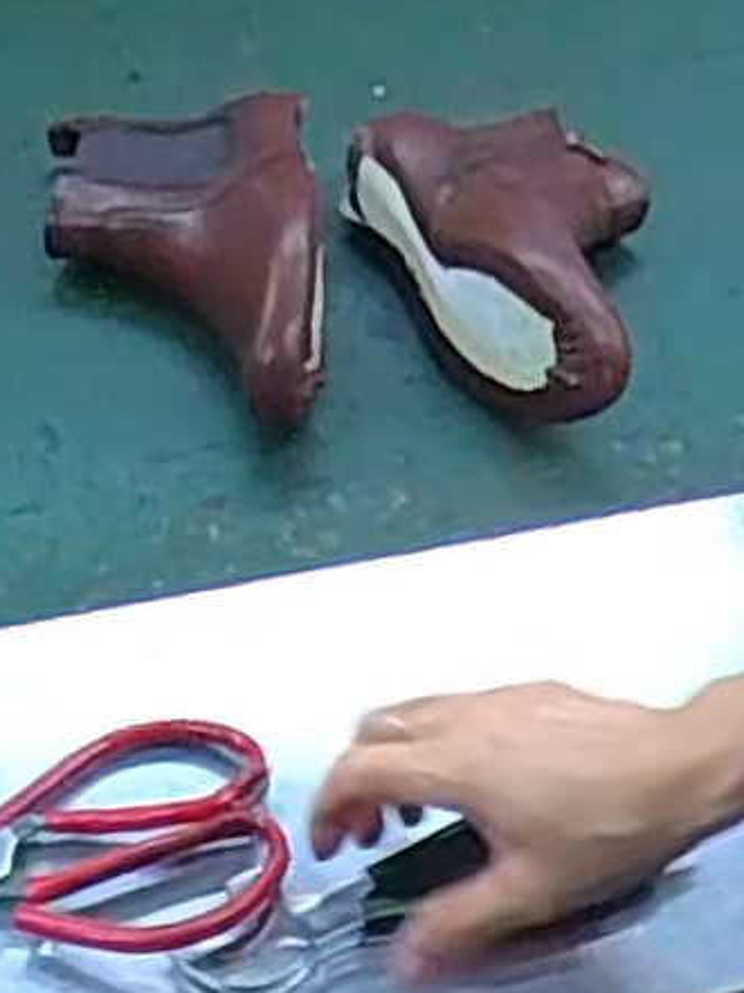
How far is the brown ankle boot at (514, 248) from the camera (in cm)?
82.1
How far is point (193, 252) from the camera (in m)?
0.785
